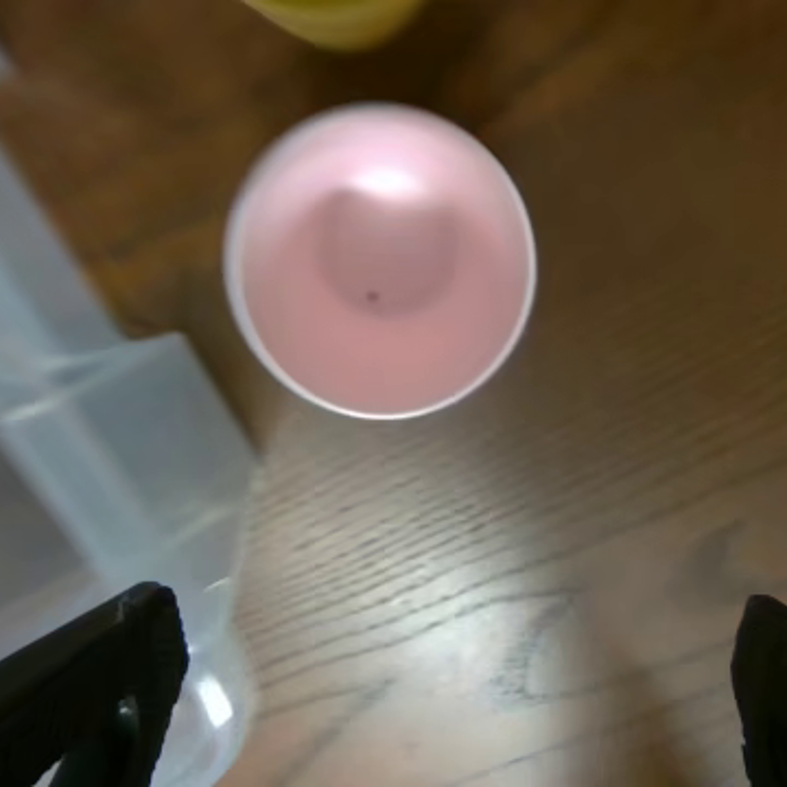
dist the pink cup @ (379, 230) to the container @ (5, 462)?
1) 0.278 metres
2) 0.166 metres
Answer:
2) 0.166 metres
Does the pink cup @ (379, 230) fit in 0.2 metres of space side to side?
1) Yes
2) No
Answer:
1) Yes
